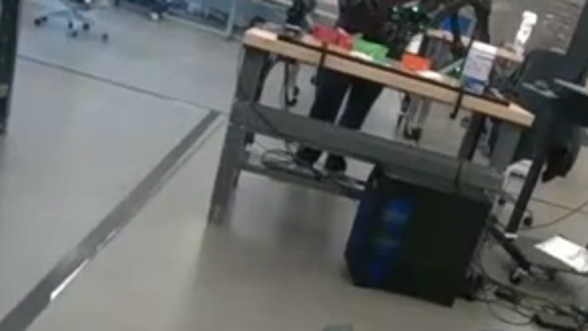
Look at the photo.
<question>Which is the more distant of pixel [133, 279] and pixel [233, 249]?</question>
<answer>pixel [233, 249]</answer>
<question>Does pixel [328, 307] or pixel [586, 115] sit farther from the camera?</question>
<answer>pixel [586, 115]</answer>
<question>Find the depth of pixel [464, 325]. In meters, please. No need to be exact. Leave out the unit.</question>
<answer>2.0</answer>
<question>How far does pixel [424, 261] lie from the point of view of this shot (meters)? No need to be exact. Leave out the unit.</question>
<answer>2.2</answer>
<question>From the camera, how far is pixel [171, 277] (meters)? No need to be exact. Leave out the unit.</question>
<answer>1.9</answer>
